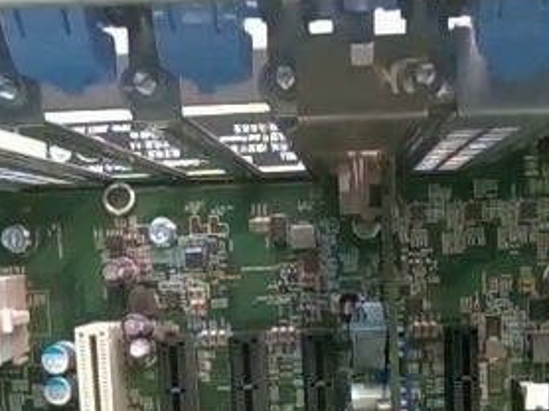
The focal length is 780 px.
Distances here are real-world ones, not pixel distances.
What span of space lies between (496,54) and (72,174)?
0.13 metres

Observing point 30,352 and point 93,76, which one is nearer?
point 93,76

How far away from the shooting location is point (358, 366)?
0.525 ft

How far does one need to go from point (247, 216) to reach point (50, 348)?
67 millimetres

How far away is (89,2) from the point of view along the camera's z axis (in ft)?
0.27

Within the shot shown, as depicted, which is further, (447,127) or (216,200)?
(216,200)

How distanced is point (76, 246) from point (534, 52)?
0.16 m

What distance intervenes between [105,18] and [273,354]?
0.13 meters

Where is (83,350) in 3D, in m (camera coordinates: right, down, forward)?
(-0.052, 0.040, 0.218)

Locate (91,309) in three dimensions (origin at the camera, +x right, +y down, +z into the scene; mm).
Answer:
(-52, 30, 230)

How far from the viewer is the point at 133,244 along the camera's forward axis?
230mm

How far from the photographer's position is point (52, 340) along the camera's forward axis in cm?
23.0

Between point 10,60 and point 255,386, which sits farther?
point 255,386

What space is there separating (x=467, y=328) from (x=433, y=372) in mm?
16

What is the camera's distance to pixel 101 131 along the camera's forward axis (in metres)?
0.14

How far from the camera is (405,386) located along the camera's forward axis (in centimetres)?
21.9

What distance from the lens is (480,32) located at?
105 mm

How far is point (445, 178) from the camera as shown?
0.22m

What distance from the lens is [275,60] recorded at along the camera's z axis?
0.382ft

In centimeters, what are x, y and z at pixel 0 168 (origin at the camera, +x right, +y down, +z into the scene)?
(-5.8, -0.7, 17.9)

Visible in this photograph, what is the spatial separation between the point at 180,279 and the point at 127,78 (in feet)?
0.38
